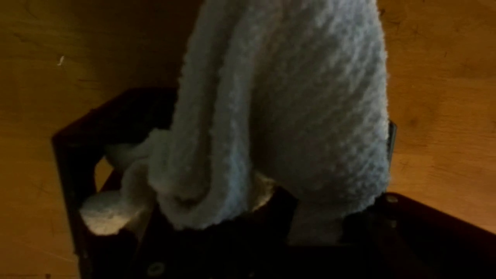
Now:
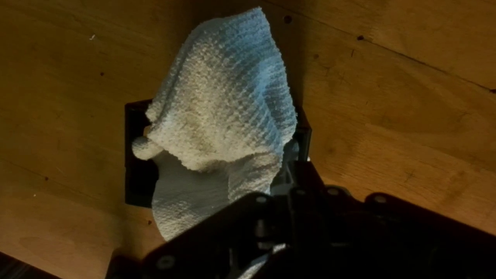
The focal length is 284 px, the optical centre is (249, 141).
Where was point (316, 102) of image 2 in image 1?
[389, 69]
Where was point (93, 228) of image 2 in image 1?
out of view
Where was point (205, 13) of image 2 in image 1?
out of view
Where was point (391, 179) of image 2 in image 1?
[478, 133]
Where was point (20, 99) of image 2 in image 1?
out of view
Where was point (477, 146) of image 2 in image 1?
out of view
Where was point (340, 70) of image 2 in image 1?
[412, 22]
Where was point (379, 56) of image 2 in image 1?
out of view
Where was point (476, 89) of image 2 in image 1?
out of view
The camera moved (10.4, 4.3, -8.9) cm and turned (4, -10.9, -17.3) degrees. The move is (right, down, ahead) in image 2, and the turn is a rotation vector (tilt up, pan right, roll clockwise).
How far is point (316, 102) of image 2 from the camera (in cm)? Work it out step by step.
Same point in image 1: (389, 69)
Lens distortion: small
Without the rotation = (389, 69) rotated by (-4, 10.9, 17.3) degrees = (476, 140)
Parallax in x = 476 - 316 = 160 px
Pixels from centre = 476 - 249 = 227 px
Depth = (focal length * move right - pixels from centre * move ahead) / parallax = (284 * 10.4 - 227 * (-8.9)) / 160 = (2953.6 - (-2020.3)) / 160 = 4973.9 / 160 = 31.1 cm
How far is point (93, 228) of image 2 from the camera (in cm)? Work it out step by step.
Same point in image 1: out of view, so can't triangulate
Depth: about 39.8 cm
